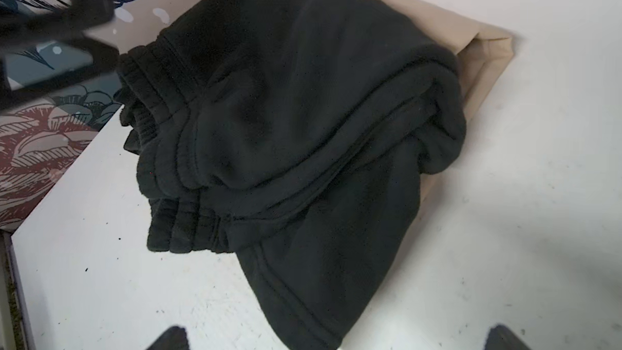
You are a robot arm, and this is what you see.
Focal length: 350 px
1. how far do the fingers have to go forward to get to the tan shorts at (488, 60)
20.3cm
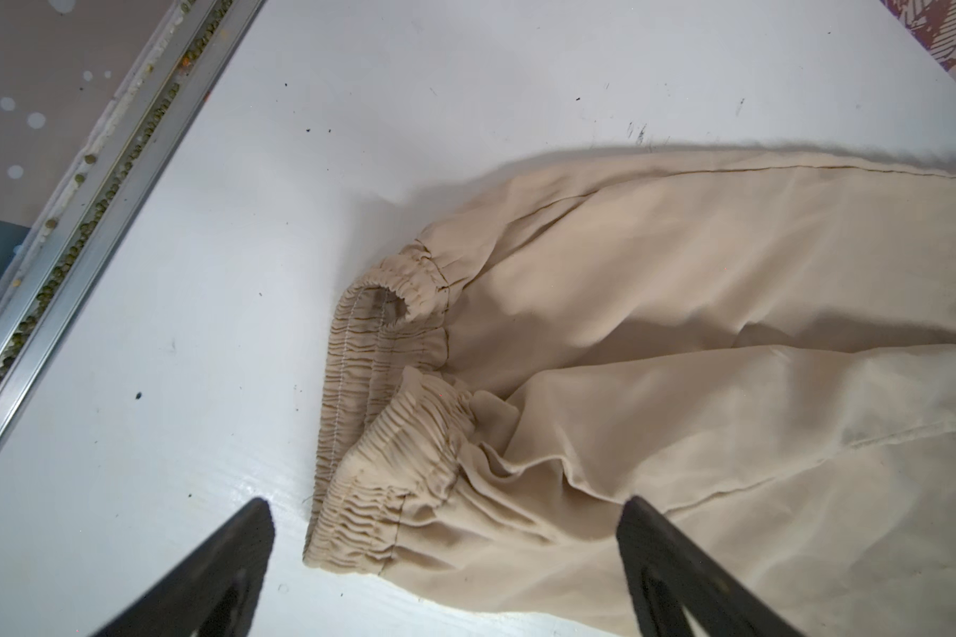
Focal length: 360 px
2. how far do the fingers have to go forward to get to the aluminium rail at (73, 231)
15.9cm
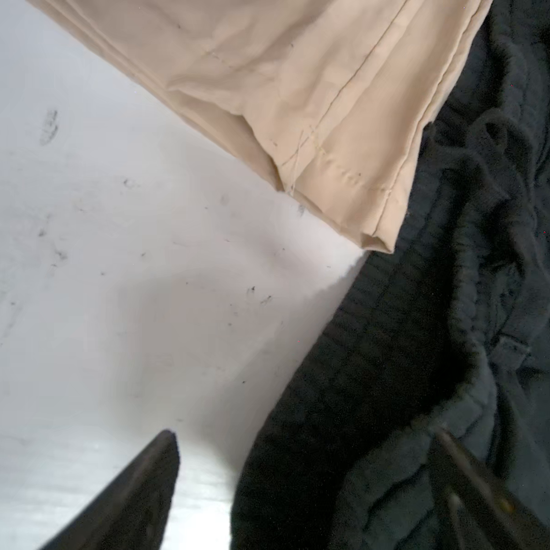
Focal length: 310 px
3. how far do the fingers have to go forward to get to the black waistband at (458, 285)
6.3cm
